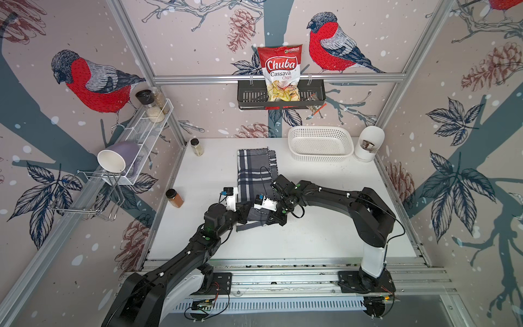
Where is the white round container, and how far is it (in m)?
(370, 139), 1.068 m
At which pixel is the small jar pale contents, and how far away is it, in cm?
(198, 150), 113.0 cm
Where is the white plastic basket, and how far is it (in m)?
(306, 144), 1.210 m
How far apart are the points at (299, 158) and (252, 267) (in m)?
0.576
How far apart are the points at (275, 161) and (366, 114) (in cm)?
61.1
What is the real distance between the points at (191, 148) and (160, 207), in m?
0.347
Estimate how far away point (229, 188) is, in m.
0.738
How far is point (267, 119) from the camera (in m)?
1.176
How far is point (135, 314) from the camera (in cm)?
42.3
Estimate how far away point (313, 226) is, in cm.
88.7
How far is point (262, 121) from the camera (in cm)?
119.0
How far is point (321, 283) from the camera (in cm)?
76.3
